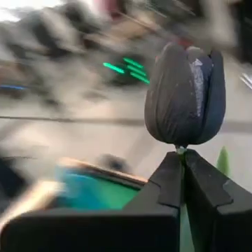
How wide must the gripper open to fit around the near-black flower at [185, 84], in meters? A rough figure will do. About 0.04 m
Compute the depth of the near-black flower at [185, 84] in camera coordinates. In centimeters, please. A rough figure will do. About 10 cm
